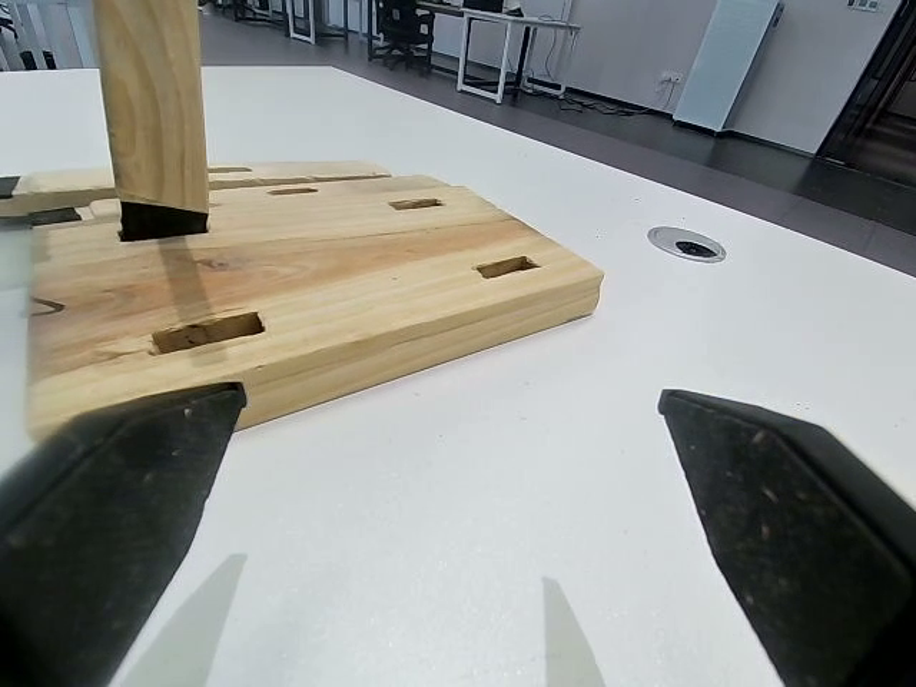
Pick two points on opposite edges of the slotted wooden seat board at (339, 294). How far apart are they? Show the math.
True size ≈ 22.3 cm
Edges: (35, 304), (600, 287)
Size in pixels = sqrt((600 - 35)^2 + (304 - 287)^2) = 565 px
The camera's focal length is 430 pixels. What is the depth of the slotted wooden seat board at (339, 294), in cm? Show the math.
Depth = focal length * true size / size in pixels = 430 * 22.3 / 565 = 17.0 cm
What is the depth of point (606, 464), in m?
0.153
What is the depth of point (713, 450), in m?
0.079
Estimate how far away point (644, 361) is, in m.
0.199
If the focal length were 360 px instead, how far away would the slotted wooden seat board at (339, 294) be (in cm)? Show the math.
Depth = focal length * true size / size in pixels = 360 * 22.3 / 565 = 14.2 cm
